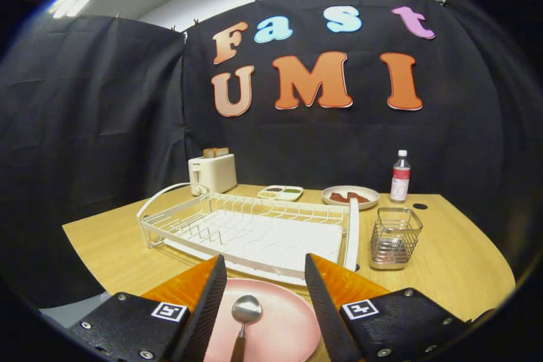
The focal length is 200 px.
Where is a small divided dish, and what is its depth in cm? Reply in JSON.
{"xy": [280, 192], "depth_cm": 78.7}
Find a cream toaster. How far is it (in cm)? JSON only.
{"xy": [212, 172], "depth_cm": 69.9}
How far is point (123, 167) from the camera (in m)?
0.884
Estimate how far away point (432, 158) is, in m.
0.638
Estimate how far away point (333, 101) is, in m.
0.780
